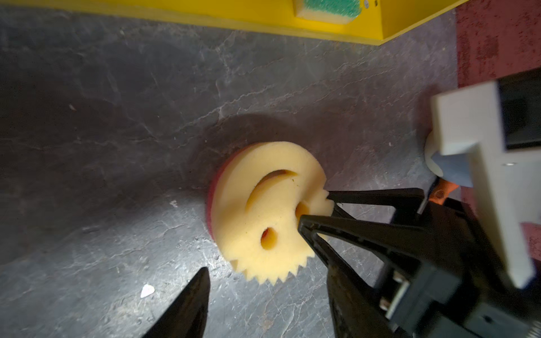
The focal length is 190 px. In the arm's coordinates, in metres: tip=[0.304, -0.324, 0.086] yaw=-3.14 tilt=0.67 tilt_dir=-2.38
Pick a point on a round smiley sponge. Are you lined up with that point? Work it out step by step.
Round smiley sponge: at (267, 184)
Going straight down, the gripper lands at: (239, 249)
Offset right in the picture ≈ 0.024 m
Offset up in the picture ≈ 0.038 m
Picture right, in the arm's axes = (cos(yaw), sin(yaw)) = (cos(-3.14), sin(-3.14)) = (-1.000, -0.002)
Picture up, in the arm's axes = (-sin(yaw), cos(yaw)) = (0.002, -1.000)
Move = offset right × picture right + offset up × picture up = 0.024 × (-1.000, -0.002) + 0.038 × (0.002, -1.000) = (-0.024, -0.038) m
Goal = tip + move = (0.304, -0.324) + (-0.024, -0.038) = (0.280, -0.362) m
Distance to move = √((-0.024)² + (-0.038)²) = 0.045 m
Lined up (within 0.02 m)? 0.045 ≥ 0.02, so no
